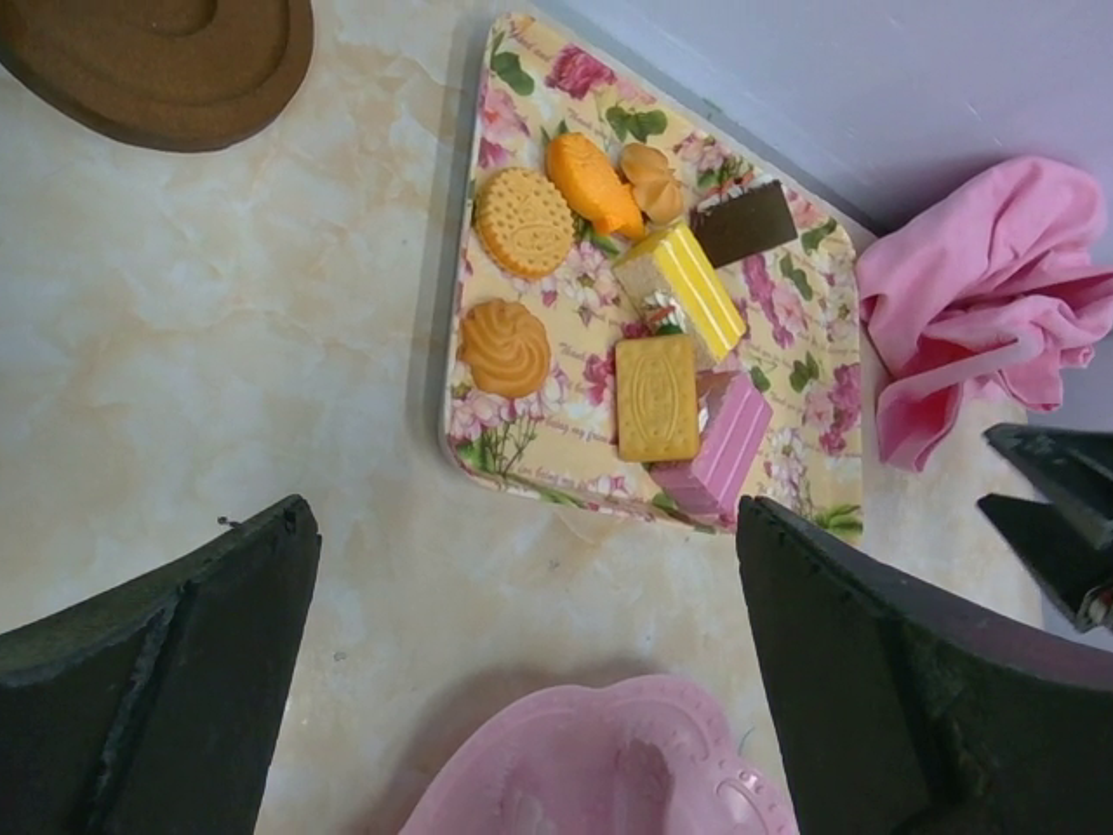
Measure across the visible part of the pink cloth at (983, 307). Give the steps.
Physical span ≈ 15.4 cm
Edge pixels: (937, 205), (1027, 405)
Apparent span = √((1027 − 937)² + (405 − 205)²) = 219 px
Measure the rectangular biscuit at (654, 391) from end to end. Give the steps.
Physical span ≈ 5.6 cm
Edge pixels: (651, 338), (659, 461)
Apparent span = √((659 − 651)² + (461 − 338)²) = 123 px
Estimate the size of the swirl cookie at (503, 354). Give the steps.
Physical span ≈ 3.8 cm
Edge pixels: (498, 394), (511, 302)
Apparent span = √((511 − 498)² + (394 − 302)²) = 93 px
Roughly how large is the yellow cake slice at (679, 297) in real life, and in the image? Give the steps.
Physical span ≈ 6.8 cm
Edge pixels: (644, 238), (717, 360)
Apparent span = √((717 − 644)² + (360 − 238)²) = 142 px
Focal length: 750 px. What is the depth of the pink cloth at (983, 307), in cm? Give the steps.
Depth = focal length × physical span / apparent span = 750 × 15.4 / 219 = 52.7 cm
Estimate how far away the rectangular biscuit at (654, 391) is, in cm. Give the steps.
Depth = focal length × physical span / apparent span = 750 × 5.6 / 123 = 34.1 cm
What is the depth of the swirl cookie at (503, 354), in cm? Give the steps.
Depth = focal length × physical span / apparent span = 750 × 3.8 / 93 = 30.6 cm
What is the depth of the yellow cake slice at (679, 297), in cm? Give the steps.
Depth = focal length × physical span / apparent span = 750 × 6.8 / 142 = 35.9 cm
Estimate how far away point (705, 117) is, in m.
0.443
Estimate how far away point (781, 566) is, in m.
0.123
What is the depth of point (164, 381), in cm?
23.7
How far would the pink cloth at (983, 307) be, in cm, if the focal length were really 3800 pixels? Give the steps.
Depth = focal length × physical span / apparent span = 3800 × 15.4 / 219 = 267.2 cm
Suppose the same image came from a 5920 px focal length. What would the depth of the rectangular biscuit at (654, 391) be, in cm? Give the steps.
Depth = focal length × physical span / apparent span = 5920 × 5.6 / 123 = 269.5 cm
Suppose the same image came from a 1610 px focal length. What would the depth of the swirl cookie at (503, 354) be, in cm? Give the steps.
Depth = focal length × physical span / apparent span = 1610 × 3.8 / 93 = 65.8 cm
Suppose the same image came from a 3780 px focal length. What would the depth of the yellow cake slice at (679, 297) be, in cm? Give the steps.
Depth = focal length × physical span / apparent span = 3780 × 6.8 / 142 = 181.0 cm
